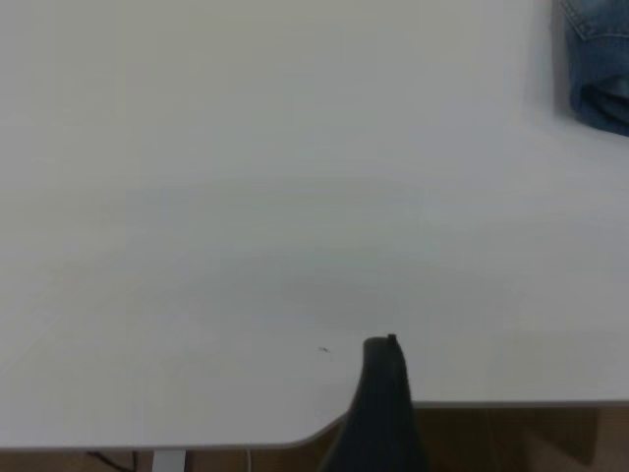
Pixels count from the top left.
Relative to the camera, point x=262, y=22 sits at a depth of 21.7 inches.
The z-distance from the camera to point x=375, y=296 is 16.5 inches.
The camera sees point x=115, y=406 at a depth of 14.8 inches.
